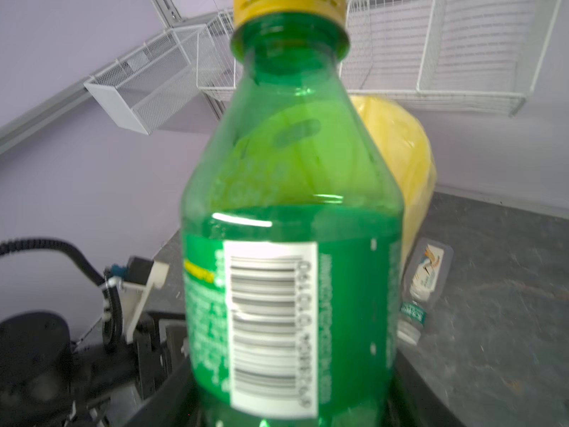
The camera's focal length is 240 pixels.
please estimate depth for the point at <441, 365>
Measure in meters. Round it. 0.37m
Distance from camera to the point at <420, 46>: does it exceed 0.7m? no
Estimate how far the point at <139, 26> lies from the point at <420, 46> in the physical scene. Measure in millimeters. 650mm
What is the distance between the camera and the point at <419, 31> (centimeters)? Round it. 38cm
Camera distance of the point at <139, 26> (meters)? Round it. 0.60m
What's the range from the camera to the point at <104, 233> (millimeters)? 648mm
